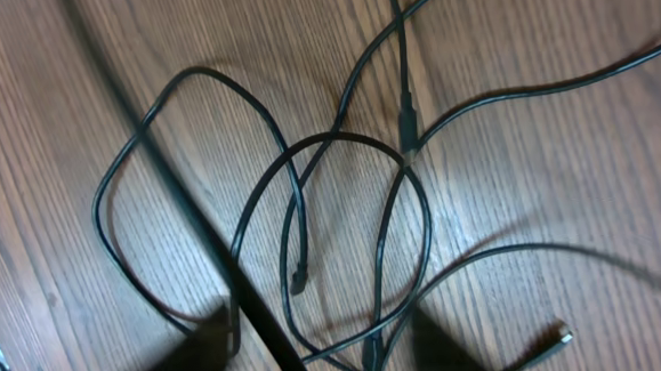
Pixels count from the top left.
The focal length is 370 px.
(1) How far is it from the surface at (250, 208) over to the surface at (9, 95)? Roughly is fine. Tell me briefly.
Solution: Close to 22 centimeters.
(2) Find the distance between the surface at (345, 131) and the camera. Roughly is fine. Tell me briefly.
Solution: Around 25 centimeters.
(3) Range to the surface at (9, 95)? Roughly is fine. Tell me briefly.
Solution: 28 centimeters, roughly.
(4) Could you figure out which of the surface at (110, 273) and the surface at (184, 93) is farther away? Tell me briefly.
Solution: The surface at (110, 273), I'd say.
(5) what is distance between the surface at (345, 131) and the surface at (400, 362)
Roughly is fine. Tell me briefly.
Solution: roughly 17 centimeters
